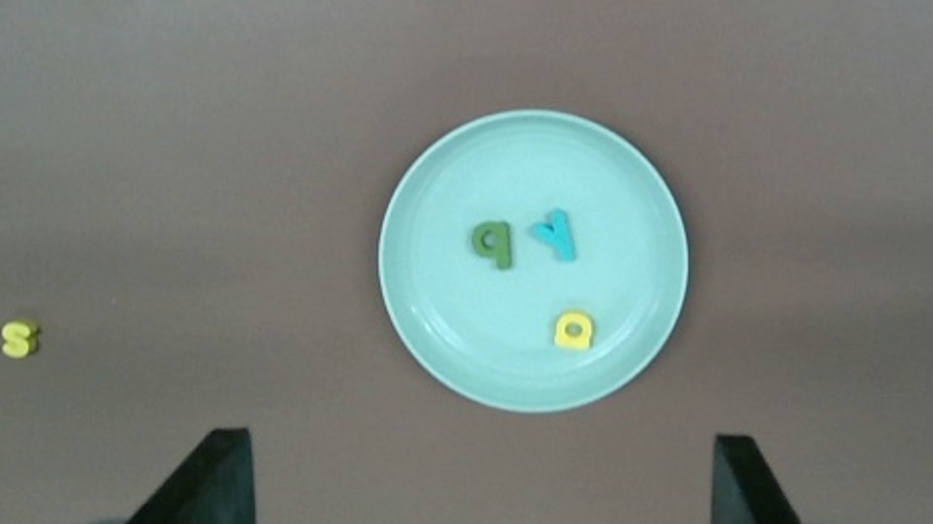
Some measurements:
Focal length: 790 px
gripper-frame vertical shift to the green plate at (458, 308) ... down: 7.8 centimeters
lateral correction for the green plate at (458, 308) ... left
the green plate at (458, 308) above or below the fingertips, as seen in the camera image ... above
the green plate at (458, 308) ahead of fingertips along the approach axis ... 36.1 centimeters
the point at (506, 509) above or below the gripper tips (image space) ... below
